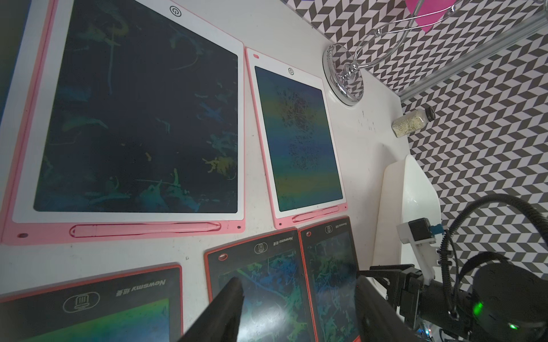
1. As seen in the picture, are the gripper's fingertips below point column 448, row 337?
No.
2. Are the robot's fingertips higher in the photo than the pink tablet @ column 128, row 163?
No.
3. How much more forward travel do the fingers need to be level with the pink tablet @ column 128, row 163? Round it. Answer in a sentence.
In the gripper's forward direction, the gap from the tips to the pink tablet @ column 128, row 163 measures 13 centimeters.
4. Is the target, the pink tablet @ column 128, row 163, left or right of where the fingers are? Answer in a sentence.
Measured against the claw, the pink tablet @ column 128, row 163 lies left.
